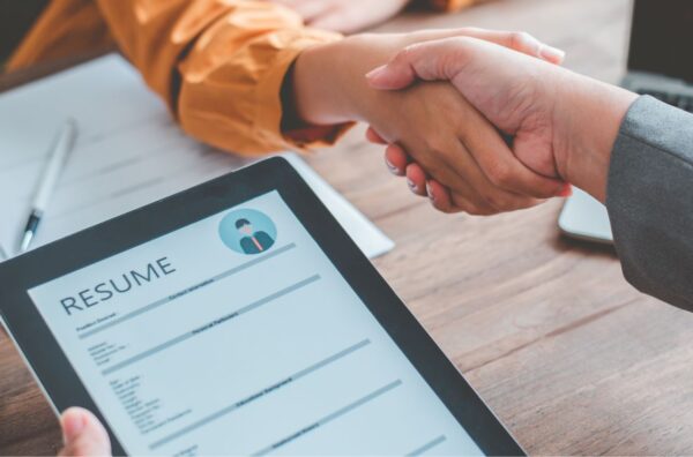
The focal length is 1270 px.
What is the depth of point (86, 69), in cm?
115.3
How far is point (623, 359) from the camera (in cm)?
85.8
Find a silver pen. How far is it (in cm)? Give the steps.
Position in the image: (49, 179)
Endpoints: (21, 252), (73, 119)
Size in pixels = sqrt((73 - 21)^2 + (252 - 119)^2) = 143 px
Physical size: about 11.5 cm
Distance from the camera = focal length * physical size / size in pixels = 1270 * 11.5 / 143 = 102.1 cm
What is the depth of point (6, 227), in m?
0.97
